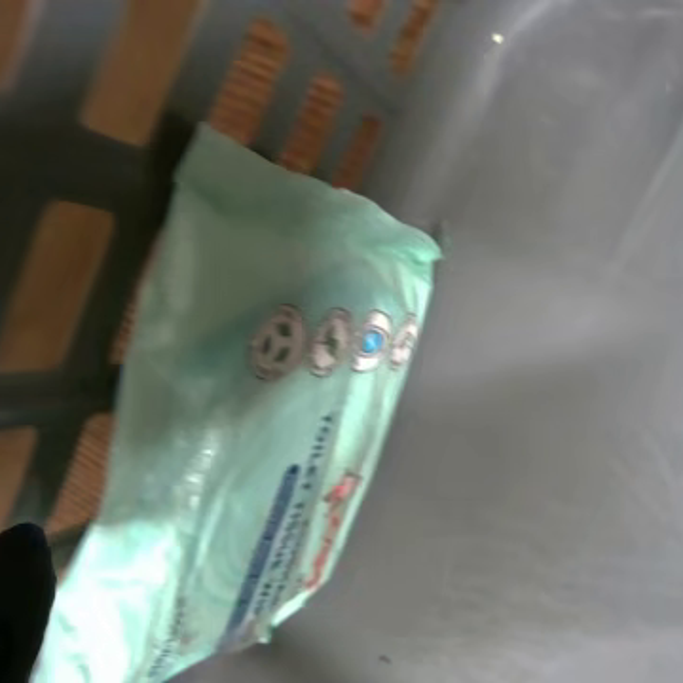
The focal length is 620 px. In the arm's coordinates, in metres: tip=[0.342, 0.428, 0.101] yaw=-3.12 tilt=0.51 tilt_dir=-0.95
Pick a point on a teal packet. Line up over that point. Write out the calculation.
Teal packet: at (283, 296)
Going straight down, the gripper lands at: (446, 453)
Error right in the image ≈ -0.019 m
Error up in the image ≈ 0.040 m
Image right, in the arm's axes = (cos(yaw), sin(yaw)) = (cos(-3.12), sin(-3.12)) = (-1.000, -0.022)
Image up, in the arm's axes = (-sin(yaw), cos(yaw)) = (0.022, -1.000)
Move = error right · image right + error up · image up = -0.019 · (-1.000, -0.022) + 0.040 · (0.022, -1.000) = (0.020, -0.040) m
Goal = tip + move = (0.342, 0.428) + (0.020, -0.040) = (0.362, 0.388) m
Distance to move = √(0.020² + (-0.040)²) = 0.045 m
Lined up already (within 0.02 m)? 0.045 ≥ 0.02, so no
